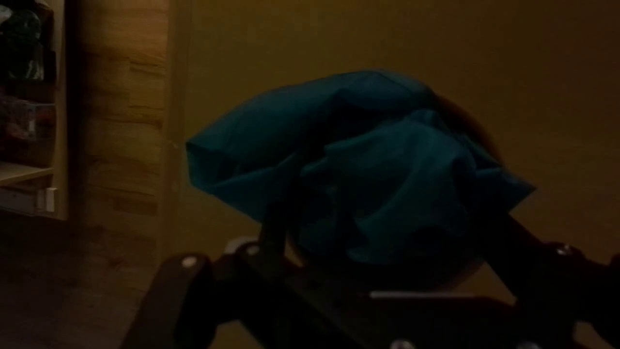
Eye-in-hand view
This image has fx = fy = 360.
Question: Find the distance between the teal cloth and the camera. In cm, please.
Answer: In camera coordinates, the teal cloth has a depth of 12.9 centimeters.

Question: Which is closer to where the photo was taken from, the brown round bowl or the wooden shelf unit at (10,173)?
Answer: Depth-wise, of the brown round bowl and the wooden shelf unit at (10,173), the nearer is the brown round bowl.

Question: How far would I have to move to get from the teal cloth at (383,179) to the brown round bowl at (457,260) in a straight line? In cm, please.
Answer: Measured in 3D, the distance from the teal cloth at (383,179) to the brown round bowl at (457,260) is 5.8 centimeters.

